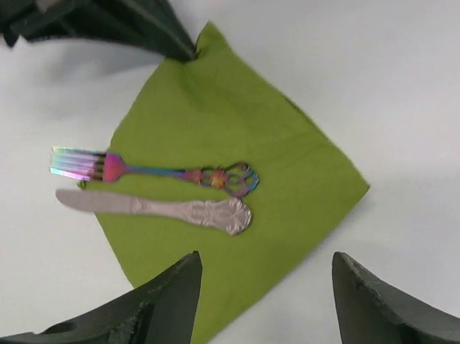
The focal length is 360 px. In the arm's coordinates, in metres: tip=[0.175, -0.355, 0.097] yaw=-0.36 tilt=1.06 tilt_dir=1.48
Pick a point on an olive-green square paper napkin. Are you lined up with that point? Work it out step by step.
Olive-green square paper napkin: pixel (206, 111)
Spot straight below the gripper: (323, 262)
Offset right in the image: about -0.088 m
Offset up in the image: about 0.114 m
Image right, in the arm's axes = (cos(yaw), sin(yaw)) = (cos(-0.36), sin(-0.36)) = (0.936, -0.352)
Image up, in the arm's axes = (-sin(yaw), cos(yaw)) = (0.352, 0.936)
Move = offset right * image right + offset up * image up = -0.088 * (0.936, -0.352) + 0.114 * (0.352, 0.936) = (-0.042, 0.138) m
Goal = tip + move = (0.175, -0.355) + (-0.042, 0.138) = (0.133, -0.217) m
Distance to move = sqrt((-0.042)^2 + 0.138^2) = 0.144 m
Lined up (within 0.02 m)? 0.144 >= 0.02, so no
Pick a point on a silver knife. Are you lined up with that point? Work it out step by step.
Silver knife: pixel (228, 215)
Spot straight below the gripper: (323, 262)
Offset right in the image: about -0.068 m
Offset up in the image: about 0.033 m
Image right, in the arm's axes = (cos(yaw), sin(yaw)) = (cos(-0.36), sin(-0.36)) = (0.936, -0.352)
Image up, in the arm's axes = (-sin(yaw), cos(yaw)) = (0.352, 0.936)
Move = offset right * image right + offset up * image up = -0.068 * (0.936, -0.352) + 0.033 * (0.352, 0.936) = (-0.052, 0.055) m
Goal = tip + move = (0.175, -0.355) + (-0.052, 0.055) = (0.123, -0.300) m
Distance to move = sqrt((-0.052)^2 + 0.055^2) = 0.076 m
Lined up (within 0.02 m)? 0.076 >= 0.02, so no
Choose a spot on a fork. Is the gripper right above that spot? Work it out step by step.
Fork: pixel (79, 163)
Spot straight below the gripper: (323, 262)
Offset right in the image: about -0.238 m
Offset up in the image: about 0.094 m
Image right, in the arm's axes = (cos(yaw), sin(yaw)) = (cos(-0.36), sin(-0.36)) = (0.936, -0.352)
Image up, in the arm's axes = (-sin(yaw), cos(yaw)) = (0.352, 0.936)
Move = offset right * image right + offset up * image up = -0.238 * (0.936, -0.352) + 0.094 * (0.352, 0.936) = (-0.190, 0.172) m
Goal = tip + move = (0.175, -0.355) + (-0.190, 0.172) = (-0.015, -0.183) m
Distance to move = sqrt((-0.190)^2 + 0.172^2) = 0.256 m
Lined up (within 0.02 m)? 0.256 >= 0.02, so no
